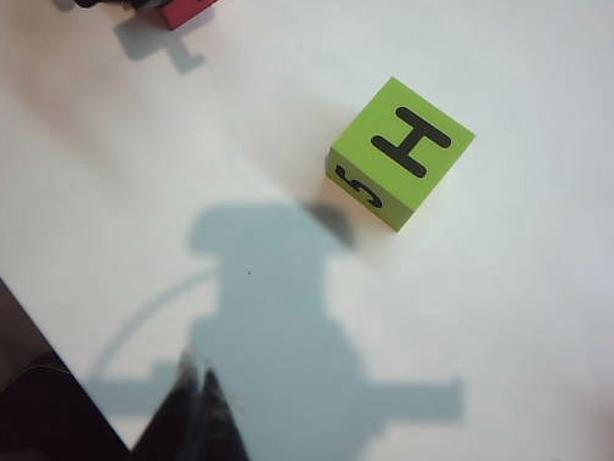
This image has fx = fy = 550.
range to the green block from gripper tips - 20.3 cm
